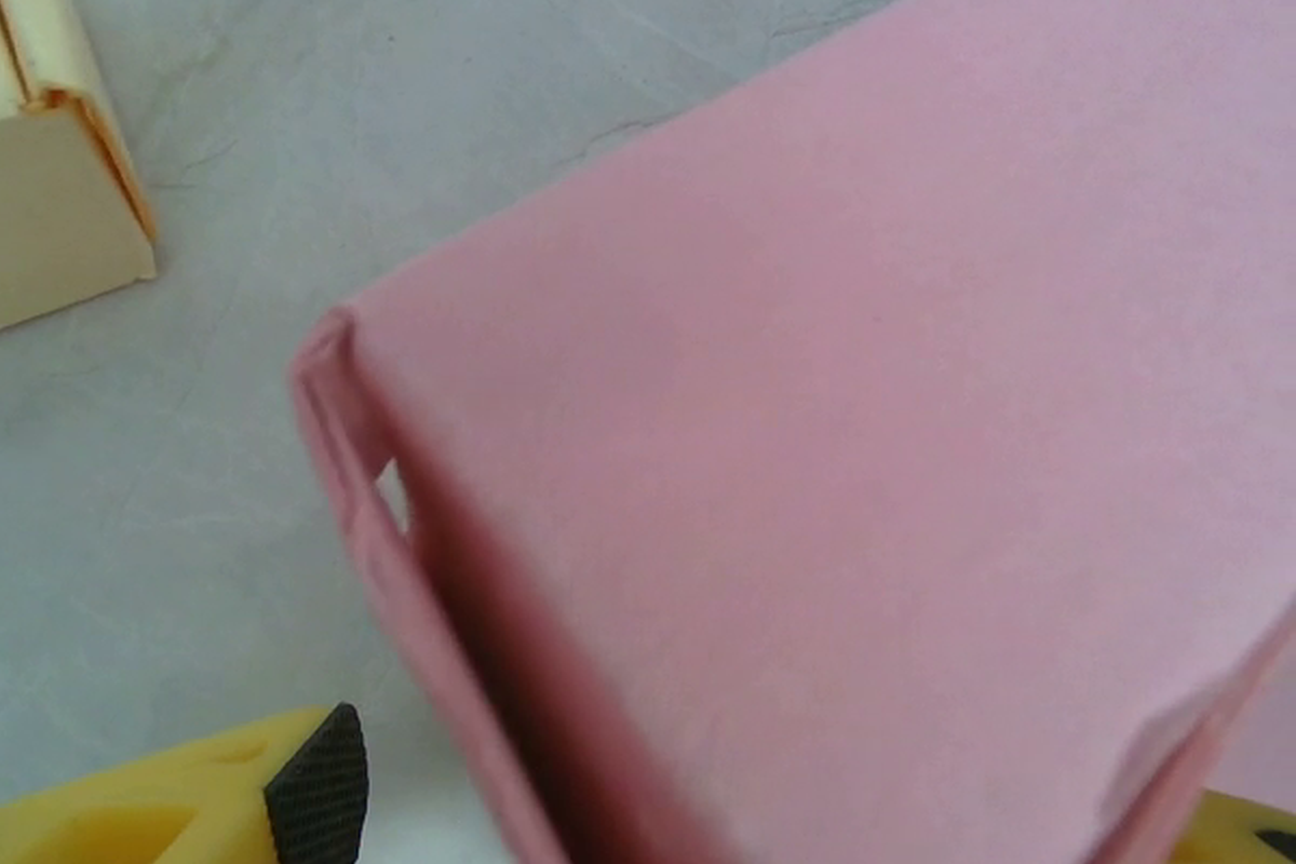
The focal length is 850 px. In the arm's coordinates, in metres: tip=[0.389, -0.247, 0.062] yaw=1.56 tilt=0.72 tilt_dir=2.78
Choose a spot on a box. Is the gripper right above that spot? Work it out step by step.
Box: at (31, 210)
Spot straight below the gripper: (521, 711)
Gap right in the picture ≈ -0.067 m
Gap up in the picture ≈ 0.063 m
Picture right, in the arm's axes = (cos(yaw), sin(yaw)) = (cos(1.56), sin(1.56)) = (0.011, 1.000)
Picture up, in the arm's axes = (-sin(yaw), cos(yaw)) = (-1.000, 0.011)
Move = gap right * picture right + gap up * picture up = -0.067 * (0.011, 1.000) + 0.063 * (-1.000, 0.011) = (-0.064, -0.066) m
Target = tip + move = (0.389, -0.247) + (-0.064, -0.066) = (0.325, -0.313) m
Distance to move = sqrt((-0.064)^2 + (-0.066)^2) = 0.092 m
Lined up (within 0.02 m)? 0.092 >= 0.02, so no
